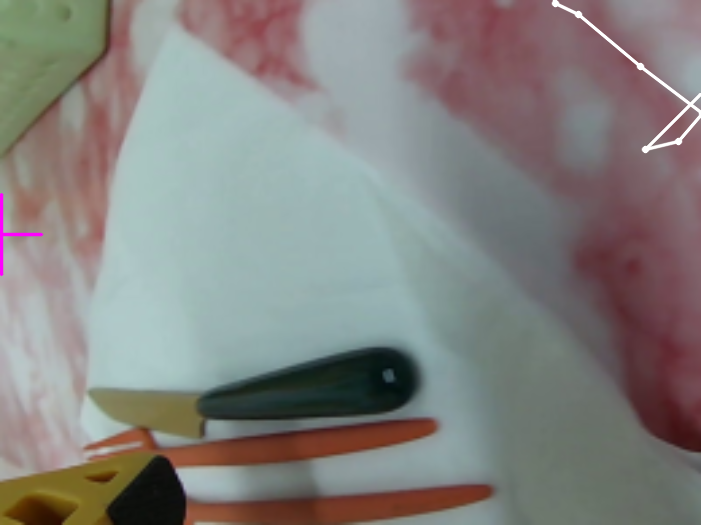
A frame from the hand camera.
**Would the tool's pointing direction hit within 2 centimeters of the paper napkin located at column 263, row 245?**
no

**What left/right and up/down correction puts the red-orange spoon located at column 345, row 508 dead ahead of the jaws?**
1.6 centimeters to the left, 4.9 centimeters down

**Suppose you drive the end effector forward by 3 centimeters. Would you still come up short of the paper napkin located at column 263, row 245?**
yes

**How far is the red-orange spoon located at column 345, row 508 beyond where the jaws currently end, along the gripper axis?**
about 2.6 centimeters

